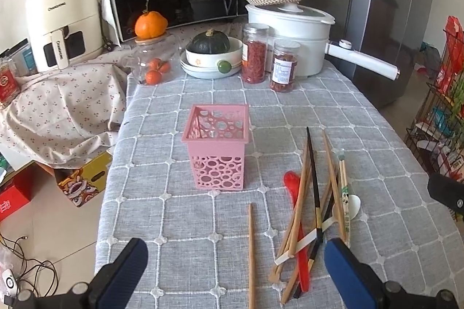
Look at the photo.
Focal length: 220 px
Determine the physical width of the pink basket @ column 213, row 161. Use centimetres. 7 centimetres
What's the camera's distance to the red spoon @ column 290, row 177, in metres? 0.33 metres
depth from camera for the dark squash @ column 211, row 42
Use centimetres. 47 centimetres
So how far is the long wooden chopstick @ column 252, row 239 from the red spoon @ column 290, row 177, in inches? 5 inches
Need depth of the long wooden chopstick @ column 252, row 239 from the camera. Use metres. 0.27 metres
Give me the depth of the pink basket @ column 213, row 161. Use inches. 11 inches
